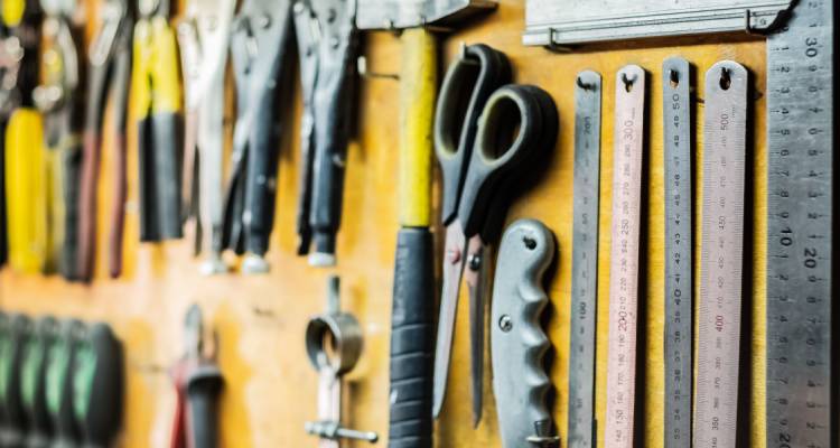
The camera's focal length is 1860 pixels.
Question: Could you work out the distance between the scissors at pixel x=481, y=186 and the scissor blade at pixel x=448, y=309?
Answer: approximately 75 mm

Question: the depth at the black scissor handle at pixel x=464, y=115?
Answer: approximately 1088 mm

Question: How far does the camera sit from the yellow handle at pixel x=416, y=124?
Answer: approximately 1090 mm

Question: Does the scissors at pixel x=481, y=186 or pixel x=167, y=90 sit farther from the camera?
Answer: pixel x=167, y=90

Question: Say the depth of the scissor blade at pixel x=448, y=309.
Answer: approximately 1065 mm

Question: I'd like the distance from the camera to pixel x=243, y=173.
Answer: approximately 1194 mm

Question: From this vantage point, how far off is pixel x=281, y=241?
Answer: approximately 1217 mm

